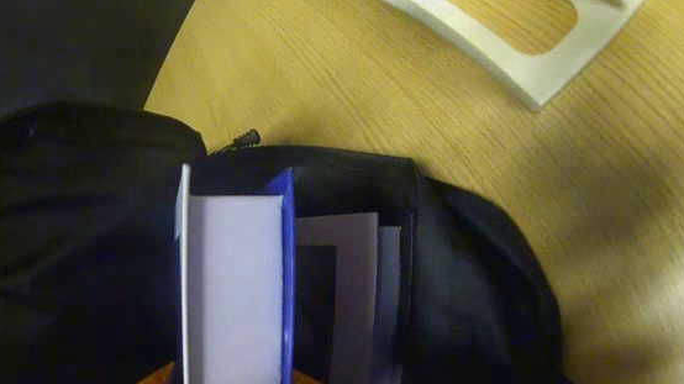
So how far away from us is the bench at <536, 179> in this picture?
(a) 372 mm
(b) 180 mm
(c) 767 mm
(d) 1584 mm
b
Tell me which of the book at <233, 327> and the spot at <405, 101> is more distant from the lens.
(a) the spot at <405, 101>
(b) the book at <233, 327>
a
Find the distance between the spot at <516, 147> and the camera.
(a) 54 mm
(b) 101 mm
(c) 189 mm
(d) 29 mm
c
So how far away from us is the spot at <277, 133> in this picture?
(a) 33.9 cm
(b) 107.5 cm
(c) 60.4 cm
a
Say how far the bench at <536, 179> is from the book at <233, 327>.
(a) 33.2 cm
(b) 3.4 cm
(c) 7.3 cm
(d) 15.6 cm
d
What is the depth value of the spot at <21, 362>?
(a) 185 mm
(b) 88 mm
b
